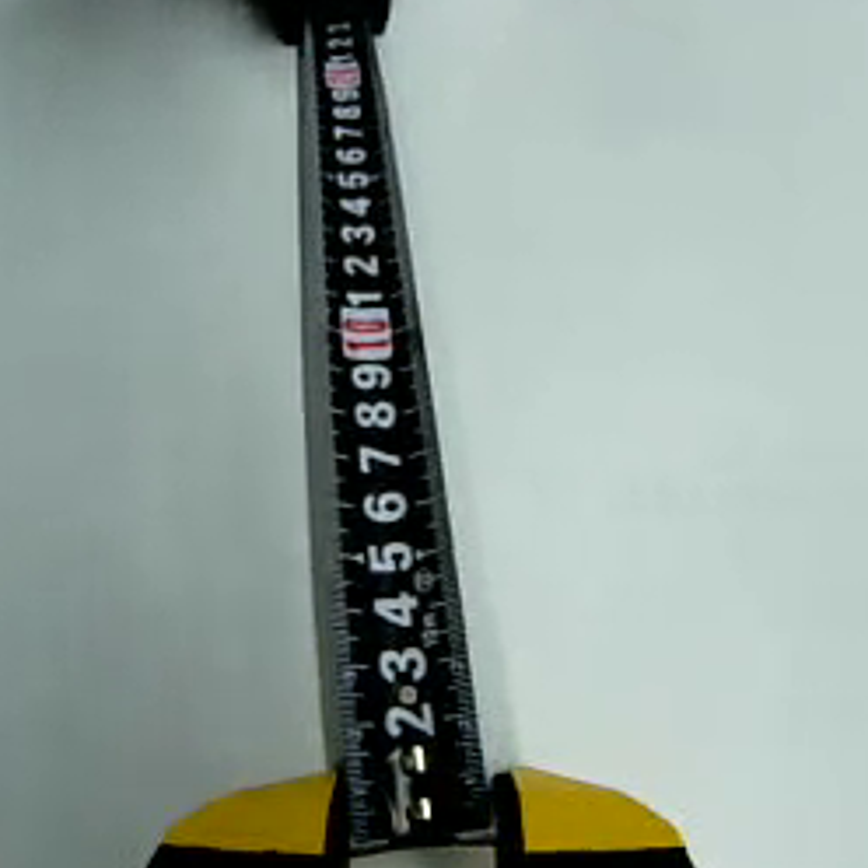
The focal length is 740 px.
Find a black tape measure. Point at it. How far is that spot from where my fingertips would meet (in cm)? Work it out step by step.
Where the fingertips would meet: pixel (449, 745), depth ≈ 12.5 cm
Black tape measure: pixel (411, 761), depth ≈ 11.1 cm
Forward = object depth - fingertip depth = 11.1 - 12.5 = -1.4 cm
Right of the fingertips ≈ -0.7 cm
Down from the fingertips ≈ -0.4 cm
Total distance = √(forward² + right² + down²) = √((-1.4)² + (-0.7)² + (-0.4)²) = 1.6 cm
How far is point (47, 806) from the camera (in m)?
0.119
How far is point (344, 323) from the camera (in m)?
0.161
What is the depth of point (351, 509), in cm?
14.1
